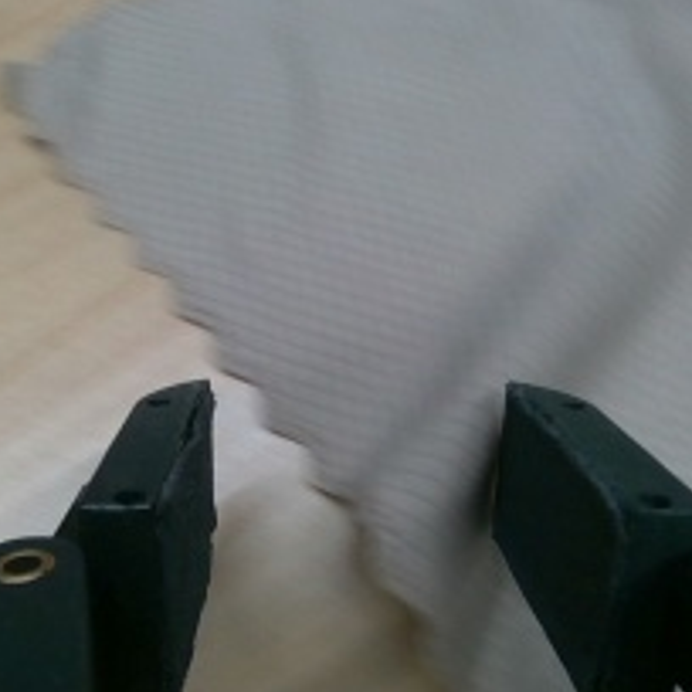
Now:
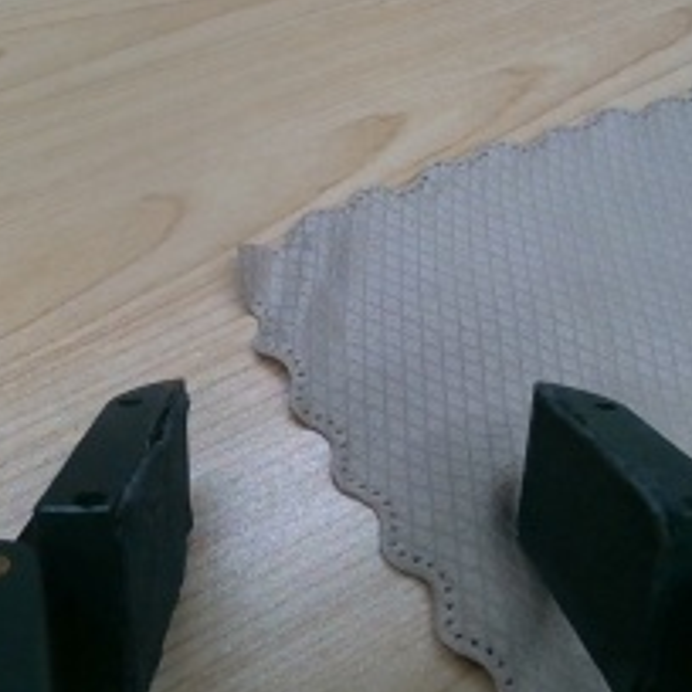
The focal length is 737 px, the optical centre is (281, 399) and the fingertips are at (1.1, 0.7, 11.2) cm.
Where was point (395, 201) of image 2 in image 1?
[136, 8]
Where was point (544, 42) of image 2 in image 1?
out of view
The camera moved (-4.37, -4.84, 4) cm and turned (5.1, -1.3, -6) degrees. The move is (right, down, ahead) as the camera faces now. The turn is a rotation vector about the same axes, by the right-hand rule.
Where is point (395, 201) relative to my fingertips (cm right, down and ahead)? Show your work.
In image 1: (136, 8)
Lens distortion: small
Corrected for the turn = (136, 8) rotated by (-5.1, 1.3, 6) degrees = (195, 78)
Disparity in x = 195 − 395 = -200 px
Pixels from centre = 195 − 281 = -86 px
Depth = (focal length × move right − pixels from centre × move ahead) / disparity = (737 × (-4.37) − (-86) × 4) / (-200) = (-3220.69 − (-344)) / (-200) = -2876.69 / (-200) = 14.4 cm
Right of the camera = (x − centre x) × depth / focal length = (395 − 281) × 14.4 / 737 = 2.2 cm
Down from the camera = (y − centre y) × depth / focal length = (201 − 399) × 14.4 / 737 = -3.9 cm
From the fingertips = (right, down, depth) − fingertips = (2.2, -3.9, 14.4) − (1.1, 0.7, 11.2) = (1.1, -4.6, 3.2) cm
Between the fingers? no
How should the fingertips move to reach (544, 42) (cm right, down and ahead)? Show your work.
In image 1: out of view, so can't triangulate
Depth ≈ 16.9 cm
Right of the camera = (x − centre x) × depth / focal length = (544 − 281) × 16.9 / 737 = 6.0 cm
Down from the camera = (y − centre y) × depth / focal length = (42 − 399) × 16.9 / 737 = -8.2 cm
From the fingertips = (right, down, depth) − fingertips = (6.0, -8.2, 16.9) − (1.1, 0.7, 11.2) = (4.9, -8.9, 5.7) cm
Between the fingers? no
